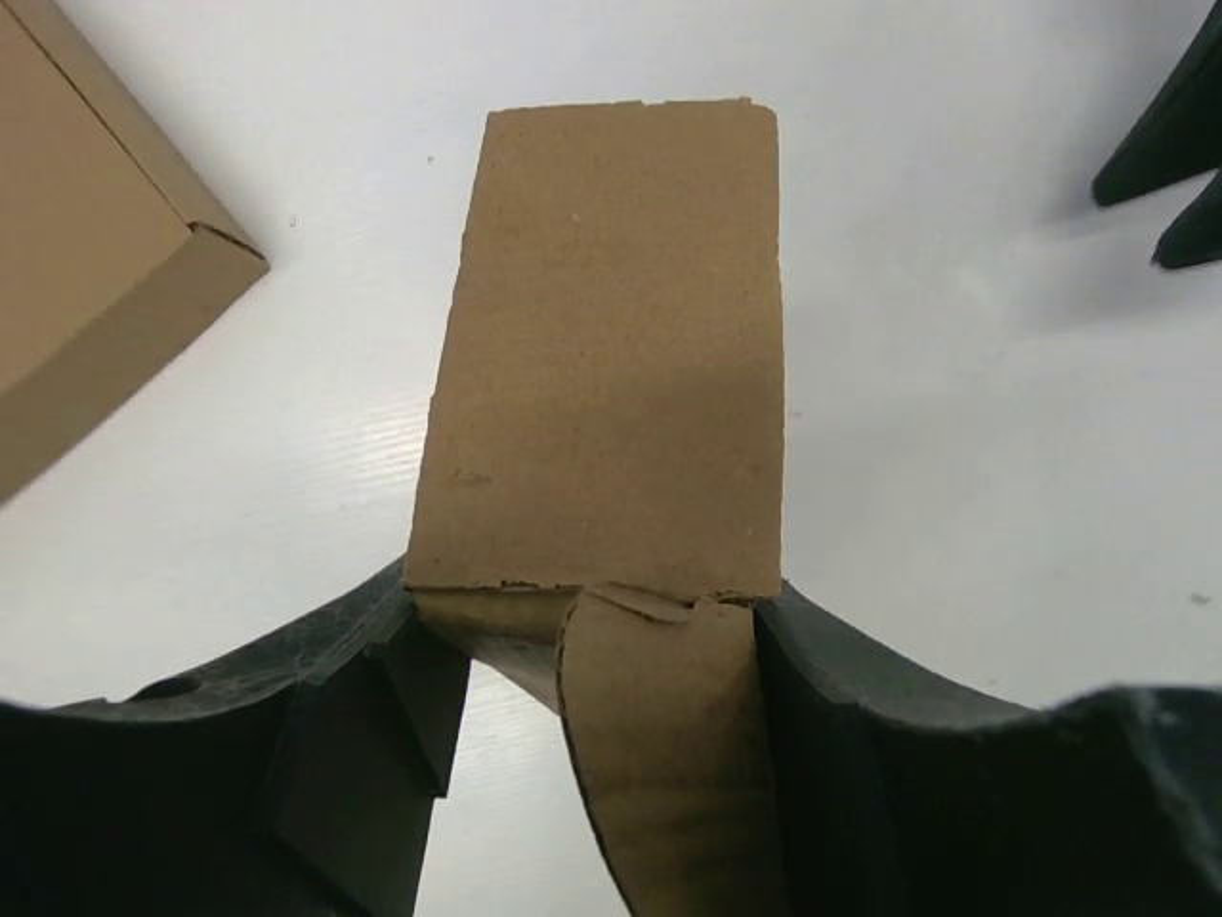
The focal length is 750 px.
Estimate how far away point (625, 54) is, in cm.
37.5
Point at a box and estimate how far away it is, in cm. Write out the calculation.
Pixel: (596, 545)
Edges: (415, 508), (779, 507)
Size in the image = sqrt((779 - 415)**2 + (508 - 507)**2) = 364 px
True size ~ 5.4 cm
Depth = focal length * true size / size in the image = 750 * 5.4 / 364 = 11.1 cm
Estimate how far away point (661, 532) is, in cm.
10.7
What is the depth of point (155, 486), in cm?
38.1
